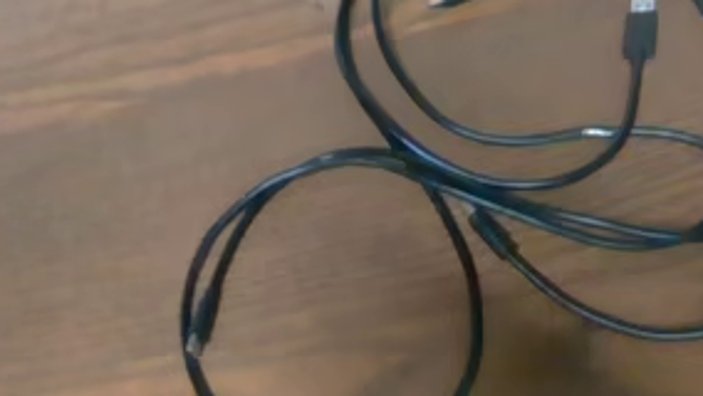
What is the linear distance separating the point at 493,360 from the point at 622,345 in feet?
0.165

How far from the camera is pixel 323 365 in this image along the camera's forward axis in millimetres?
338

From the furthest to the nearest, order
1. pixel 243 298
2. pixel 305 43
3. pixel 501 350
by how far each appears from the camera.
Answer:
pixel 305 43 → pixel 243 298 → pixel 501 350

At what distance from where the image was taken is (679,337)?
320 millimetres

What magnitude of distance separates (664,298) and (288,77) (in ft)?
0.703

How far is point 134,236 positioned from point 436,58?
0.178 m

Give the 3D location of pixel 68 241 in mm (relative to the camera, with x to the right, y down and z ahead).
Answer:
(-140, 21, 392)

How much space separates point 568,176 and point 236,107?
172 millimetres

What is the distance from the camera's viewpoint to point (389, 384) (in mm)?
330

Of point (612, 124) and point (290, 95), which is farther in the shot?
point (290, 95)

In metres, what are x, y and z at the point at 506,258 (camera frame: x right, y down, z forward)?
(0.065, 0.026, 0.347)

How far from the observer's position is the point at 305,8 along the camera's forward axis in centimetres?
45.5

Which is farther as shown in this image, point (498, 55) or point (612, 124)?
point (498, 55)

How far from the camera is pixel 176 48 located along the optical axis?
454mm

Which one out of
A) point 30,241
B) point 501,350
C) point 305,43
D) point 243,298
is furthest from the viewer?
point 305,43

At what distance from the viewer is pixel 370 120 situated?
15.87 inches

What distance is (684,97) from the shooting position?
382 mm

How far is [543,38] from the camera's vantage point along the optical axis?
415 millimetres

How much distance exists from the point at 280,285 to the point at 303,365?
39mm

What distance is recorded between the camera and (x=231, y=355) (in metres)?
0.347

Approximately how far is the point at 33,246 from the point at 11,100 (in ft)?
0.350

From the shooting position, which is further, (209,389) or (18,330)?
(18,330)

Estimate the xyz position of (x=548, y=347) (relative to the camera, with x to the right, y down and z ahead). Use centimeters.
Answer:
(7.8, 6.0, 32.8)
